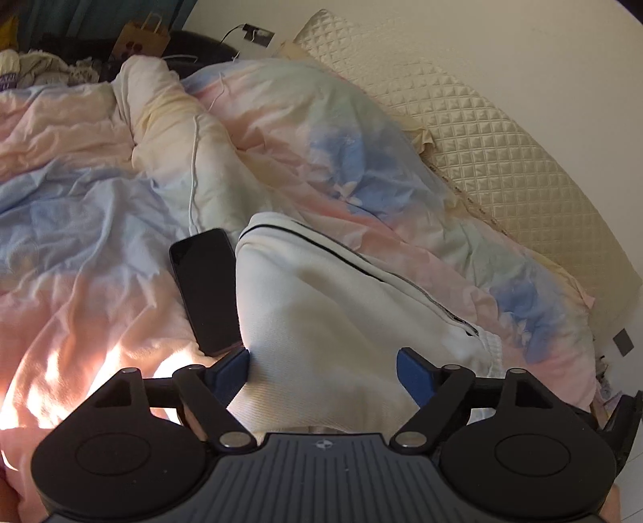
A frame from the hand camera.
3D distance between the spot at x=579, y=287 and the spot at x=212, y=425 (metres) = 1.232
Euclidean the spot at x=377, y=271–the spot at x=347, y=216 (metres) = 0.287
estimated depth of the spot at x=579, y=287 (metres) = 0.821
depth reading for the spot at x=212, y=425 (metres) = 0.066
